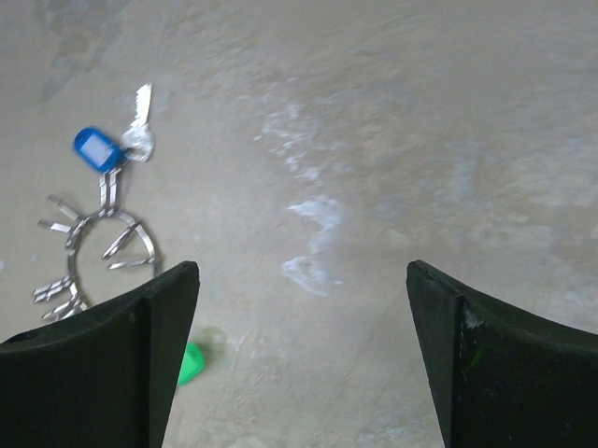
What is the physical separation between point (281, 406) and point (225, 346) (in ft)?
0.174

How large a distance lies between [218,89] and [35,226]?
0.192 m

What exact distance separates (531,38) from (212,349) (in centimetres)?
26.0

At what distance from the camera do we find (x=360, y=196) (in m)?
0.213

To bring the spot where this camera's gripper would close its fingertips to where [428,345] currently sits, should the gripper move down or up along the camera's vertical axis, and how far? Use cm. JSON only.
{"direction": "down", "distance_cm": 2.4}

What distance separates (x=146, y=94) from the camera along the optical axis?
254 mm

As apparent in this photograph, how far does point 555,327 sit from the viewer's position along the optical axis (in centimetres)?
8.2

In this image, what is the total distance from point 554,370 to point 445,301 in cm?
4.8

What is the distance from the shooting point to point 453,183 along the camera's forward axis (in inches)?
7.79

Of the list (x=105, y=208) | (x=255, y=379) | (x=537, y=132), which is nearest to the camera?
(x=537, y=132)

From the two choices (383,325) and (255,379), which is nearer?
(383,325)

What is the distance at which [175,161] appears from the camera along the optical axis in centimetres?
25.0

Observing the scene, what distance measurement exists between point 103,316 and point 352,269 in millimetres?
151

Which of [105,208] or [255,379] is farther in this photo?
[105,208]

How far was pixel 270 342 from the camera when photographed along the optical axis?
235mm

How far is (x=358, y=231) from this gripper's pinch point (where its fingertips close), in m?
0.074

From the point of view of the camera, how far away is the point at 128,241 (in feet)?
0.870

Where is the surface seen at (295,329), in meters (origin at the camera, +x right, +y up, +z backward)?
(-0.006, -0.063, -0.229)

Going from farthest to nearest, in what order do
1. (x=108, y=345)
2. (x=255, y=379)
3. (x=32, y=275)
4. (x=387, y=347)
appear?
(x=32, y=275) → (x=255, y=379) → (x=387, y=347) → (x=108, y=345)

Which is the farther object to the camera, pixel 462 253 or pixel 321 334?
pixel 321 334

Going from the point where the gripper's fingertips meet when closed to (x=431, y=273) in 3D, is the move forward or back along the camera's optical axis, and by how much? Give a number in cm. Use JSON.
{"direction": "back", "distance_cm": 2.4}

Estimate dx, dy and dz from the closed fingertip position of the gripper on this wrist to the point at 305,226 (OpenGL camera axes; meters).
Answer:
(0.001, 0.017, -0.075)

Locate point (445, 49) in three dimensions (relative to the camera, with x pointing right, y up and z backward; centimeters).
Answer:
(7.5, 9.7, -19.6)

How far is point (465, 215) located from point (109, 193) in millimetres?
241

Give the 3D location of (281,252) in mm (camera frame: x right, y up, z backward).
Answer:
(-15, -15, -230)

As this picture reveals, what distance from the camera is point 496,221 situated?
192mm

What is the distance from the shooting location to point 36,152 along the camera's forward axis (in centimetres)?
28.8
